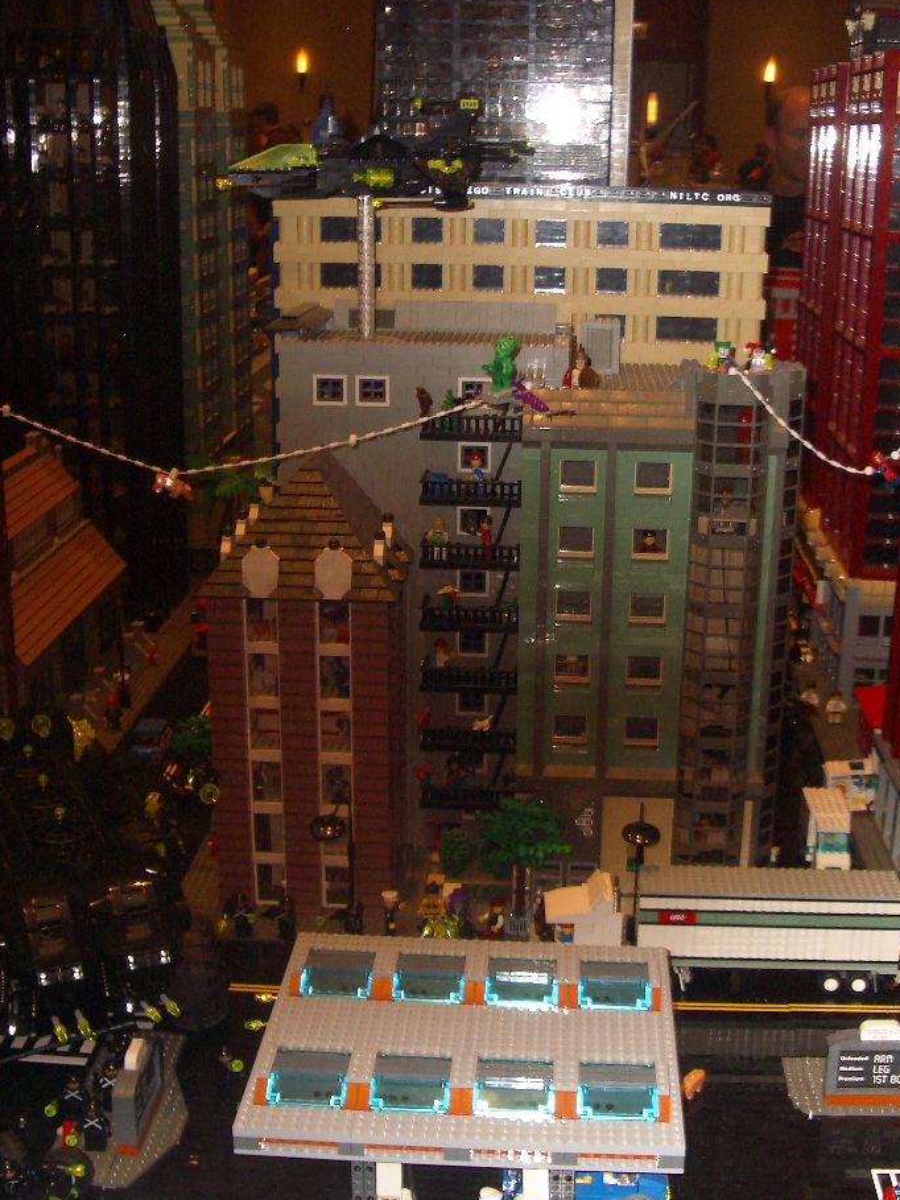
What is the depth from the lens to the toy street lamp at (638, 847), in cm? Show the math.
Edges: (635, 819), (635, 945)
True span across the view ~ 11.2 cm
Span in pixels = 945 - 819 = 126 px
Focal length ~ 1540 px
Depth = focal length * true span / span in pixels = 1540 * 11.2 / 126 = 136.9 cm
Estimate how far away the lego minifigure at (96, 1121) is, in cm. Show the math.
Edges: (96, 1098), (96, 1152)
True span across the view ~ 4.0 cm
Span in pixels = 1152 - 1098 = 54 px
Depth = focal length * true span / span in pixels = 1540 * 4.0 / 54 = 114.1 cm
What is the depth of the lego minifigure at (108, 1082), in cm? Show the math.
Edges: (114, 1061), (104, 1110)
True span across the view ~ 3.9 cm
Span in pixels = sqrt((114 - 104)**2 + (1110 - 1061)**2) = 50 px
Depth = focal length * true span / span in pixels = 1540 * 3.9 / 50 = 120.1 cm
